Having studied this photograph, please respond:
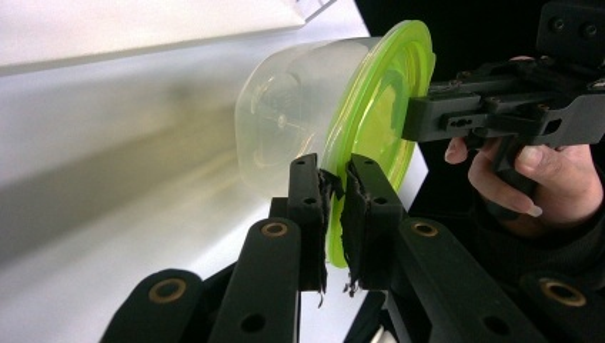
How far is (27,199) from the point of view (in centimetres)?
13.0

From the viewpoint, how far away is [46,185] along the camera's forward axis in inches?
5.35

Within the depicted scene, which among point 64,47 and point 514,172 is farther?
point 514,172

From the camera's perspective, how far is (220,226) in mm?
196

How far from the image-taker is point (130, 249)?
0.508ft

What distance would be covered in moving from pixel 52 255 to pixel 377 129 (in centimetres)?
16.1

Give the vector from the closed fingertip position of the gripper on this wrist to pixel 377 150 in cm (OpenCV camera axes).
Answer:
(3.1, -1.9, 5.5)

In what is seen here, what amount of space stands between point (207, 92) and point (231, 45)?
2.12 inches

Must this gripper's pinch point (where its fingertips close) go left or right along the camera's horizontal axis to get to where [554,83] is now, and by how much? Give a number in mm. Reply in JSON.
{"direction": "right", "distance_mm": 132}

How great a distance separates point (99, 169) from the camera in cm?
15.3

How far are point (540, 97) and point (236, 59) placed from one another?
201mm

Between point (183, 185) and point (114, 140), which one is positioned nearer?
point (114, 140)

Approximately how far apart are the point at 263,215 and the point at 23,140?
13.7 cm

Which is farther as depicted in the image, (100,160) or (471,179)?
(471,179)

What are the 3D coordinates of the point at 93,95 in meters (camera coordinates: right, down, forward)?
(-0.108, -0.040, 0.159)

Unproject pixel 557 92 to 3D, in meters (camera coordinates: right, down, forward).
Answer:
(0.140, -0.044, 0.168)

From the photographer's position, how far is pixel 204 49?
0.22 m

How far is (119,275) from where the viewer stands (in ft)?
0.49

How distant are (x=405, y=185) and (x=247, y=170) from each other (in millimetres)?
274

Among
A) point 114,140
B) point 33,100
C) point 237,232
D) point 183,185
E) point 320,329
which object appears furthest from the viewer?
point 320,329

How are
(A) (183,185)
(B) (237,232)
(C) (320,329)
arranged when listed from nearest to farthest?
1. (A) (183,185)
2. (B) (237,232)
3. (C) (320,329)

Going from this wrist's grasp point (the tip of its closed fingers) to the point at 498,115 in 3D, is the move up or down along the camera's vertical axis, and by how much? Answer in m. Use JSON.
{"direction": "up", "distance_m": 0.037}

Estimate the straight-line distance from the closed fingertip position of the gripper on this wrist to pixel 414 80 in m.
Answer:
0.09

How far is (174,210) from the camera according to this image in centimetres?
17.6

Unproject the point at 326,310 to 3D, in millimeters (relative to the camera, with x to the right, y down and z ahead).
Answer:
(19, 111, 247)

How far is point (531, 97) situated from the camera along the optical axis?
16.5 cm

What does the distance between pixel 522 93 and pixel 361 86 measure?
0.12 m
